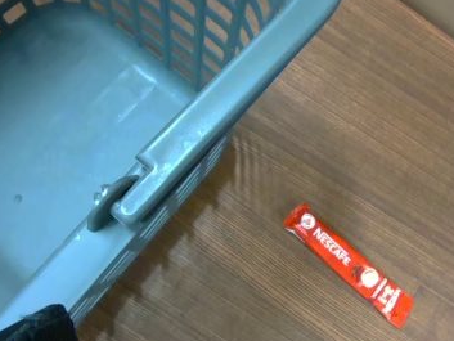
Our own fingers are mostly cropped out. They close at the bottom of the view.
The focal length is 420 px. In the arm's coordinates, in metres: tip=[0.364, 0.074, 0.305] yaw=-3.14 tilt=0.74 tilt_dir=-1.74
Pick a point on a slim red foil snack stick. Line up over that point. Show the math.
Slim red foil snack stick: at (392, 301)
Spot straight below the gripper: (229, 304)
Offset right in the picture ≈ 0.163 m
Offset up in the picture ≈ 0.004 m
Picture right, in the arm's axes = (cos(yaw), sin(yaw)) = (cos(-3.14), sin(-3.14)) = (-1.000, -0.002)
Picture up, in the arm's axes = (-sin(yaw), cos(yaw)) = (0.002, -1.000)
Move = offset right × picture right + offset up × picture up = 0.163 × (-1.000, -0.002) + 0.004 × (0.002, -1.000) = (-0.163, -0.004) m
Target = tip + move = (0.364, 0.074) + (-0.163, -0.004) = (0.201, 0.070) m
Distance to move = √((-0.163)² + (-0.004)²) = 0.163 m
Lined up before the move (within 0.02 m)? 0.163 ≥ 0.02, so no
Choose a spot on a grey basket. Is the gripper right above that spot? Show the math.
Grey basket: at (44, 101)
Spot straight below the gripper: (229, 304)
Offset right in the picture ≈ -0.189 m
Offset up in the picture ≈ 0.187 m
Picture right, in the arm's axes = (cos(yaw), sin(yaw)) = (cos(-3.14), sin(-3.14)) = (-1.000, -0.002)
Picture up, in the arm's axes = (-sin(yaw), cos(yaw)) = (0.002, -1.000)
Move = offset right × picture right + offset up × picture up = -0.189 × (-1.000, -0.002) + 0.187 × (0.002, -1.000) = (0.189, -0.187) m
Target = tip + move = (0.364, 0.074) + (0.189, -0.187) = (0.553, -0.113) m
Distance to move = √(0.189² + (-0.187)²) = 0.266 m
Lined up (within 0.02 m)? 0.266 ≥ 0.02, so no
